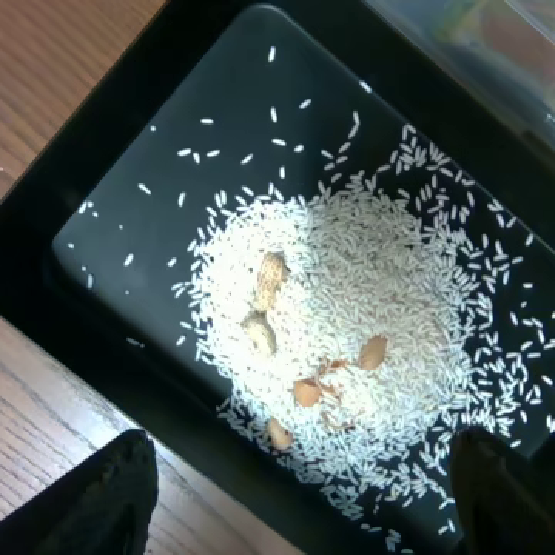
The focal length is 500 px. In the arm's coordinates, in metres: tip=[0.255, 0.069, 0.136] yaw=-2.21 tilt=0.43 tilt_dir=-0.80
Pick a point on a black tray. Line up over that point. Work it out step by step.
Black tray: pixel (105, 151)
Where the gripper would land: (274, 340)
Gap right in the image: about -0.077 m
Gap up in the image: about 0.085 m
Image right, in the arm's axes = (cos(yaw), sin(yaw)) = (cos(-2.21), sin(-2.21)) = (-0.597, -0.803)
Image up, in the arm's axes = (-sin(yaw), cos(yaw)) = (0.803, -0.597)
Move = gap right * image right + gap up * image up = -0.077 * (-0.597, -0.803) + 0.085 * (0.803, -0.597) = (0.114, 0.011) m
Target = tip + move = (0.255, 0.069) + (0.114, 0.011) = (0.369, 0.080) m
Length of the move = sqrt(0.114^2 + 0.011^2) = 0.115 m
Lined up to begin with (within 0.02 m)? 0.115 >= 0.02, so no
